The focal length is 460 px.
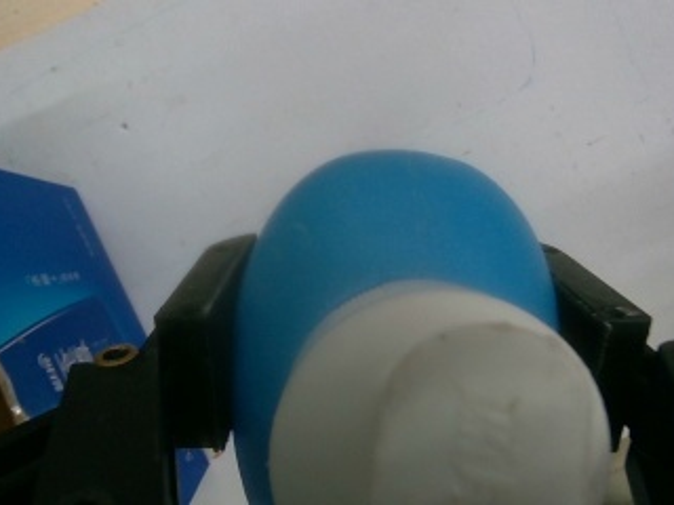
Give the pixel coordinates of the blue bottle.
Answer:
(384, 274)

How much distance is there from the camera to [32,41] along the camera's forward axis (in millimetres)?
350

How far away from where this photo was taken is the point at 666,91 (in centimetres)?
37.4

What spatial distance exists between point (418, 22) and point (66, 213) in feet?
0.996

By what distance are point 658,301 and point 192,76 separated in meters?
0.422

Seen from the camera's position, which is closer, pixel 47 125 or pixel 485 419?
pixel 485 419

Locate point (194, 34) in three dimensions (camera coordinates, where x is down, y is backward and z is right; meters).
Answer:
(-0.171, -0.355, -0.111)

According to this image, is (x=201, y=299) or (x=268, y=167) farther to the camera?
(x=268, y=167)

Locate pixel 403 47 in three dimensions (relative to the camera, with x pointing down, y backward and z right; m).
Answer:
(-0.164, -0.363, 0.053)

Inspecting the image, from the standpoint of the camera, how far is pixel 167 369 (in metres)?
0.075

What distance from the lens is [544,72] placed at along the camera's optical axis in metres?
0.369

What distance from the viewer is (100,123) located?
355mm

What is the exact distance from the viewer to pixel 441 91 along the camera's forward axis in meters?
0.366

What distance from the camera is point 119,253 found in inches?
14.14

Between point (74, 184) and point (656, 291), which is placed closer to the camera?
point (74, 184)

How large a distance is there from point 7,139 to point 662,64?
0.528 meters

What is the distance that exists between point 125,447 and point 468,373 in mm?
43

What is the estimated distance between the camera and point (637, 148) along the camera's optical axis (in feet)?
1.228
